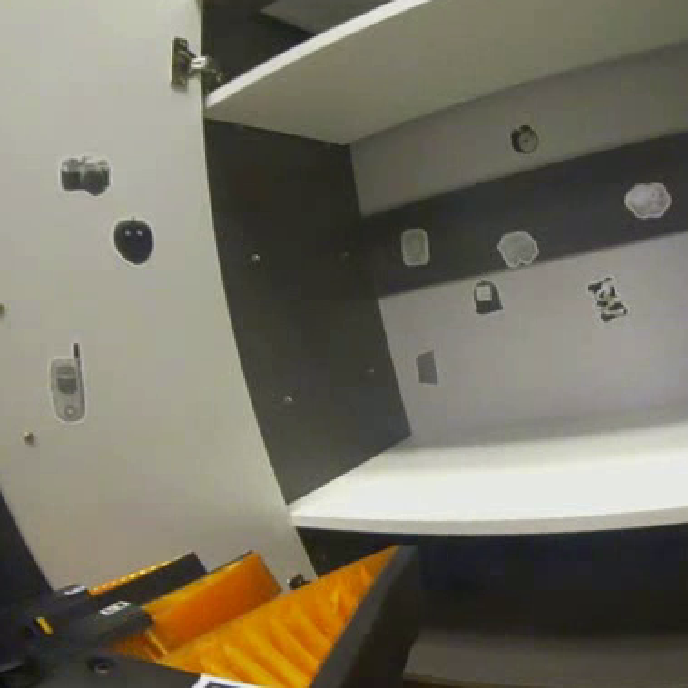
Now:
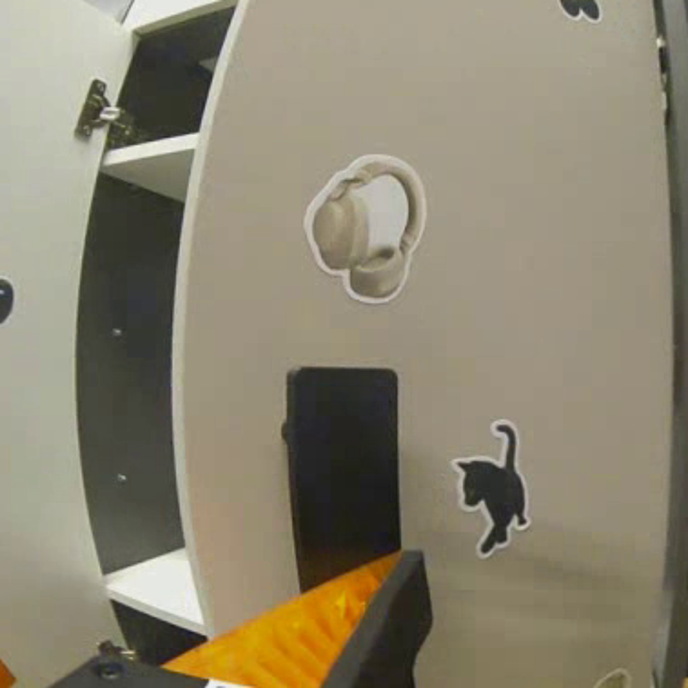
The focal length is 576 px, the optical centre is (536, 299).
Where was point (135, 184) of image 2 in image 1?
[238, 123]
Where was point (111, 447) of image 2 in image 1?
[276, 371]
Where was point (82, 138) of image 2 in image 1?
[179, 88]
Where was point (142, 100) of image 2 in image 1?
[222, 49]
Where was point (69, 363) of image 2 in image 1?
[218, 293]
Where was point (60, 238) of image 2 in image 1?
[184, 178]
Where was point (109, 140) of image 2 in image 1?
[205, 86]
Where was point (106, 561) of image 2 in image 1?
[289, 489]
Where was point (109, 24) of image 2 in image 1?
out of view
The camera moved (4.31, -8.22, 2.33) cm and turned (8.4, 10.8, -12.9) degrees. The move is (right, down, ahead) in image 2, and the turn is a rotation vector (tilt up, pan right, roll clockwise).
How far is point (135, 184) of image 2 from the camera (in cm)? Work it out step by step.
Match in image 1: (238, 123)
Lens distortion: too large to triangulate
Estimated depth ≈ 48.0 cm
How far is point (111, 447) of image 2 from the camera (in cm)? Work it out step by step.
Match in image 1: (276, 371)
Lens distortion: too large to triangulate
Estimated depth ≈ 44.0 cm
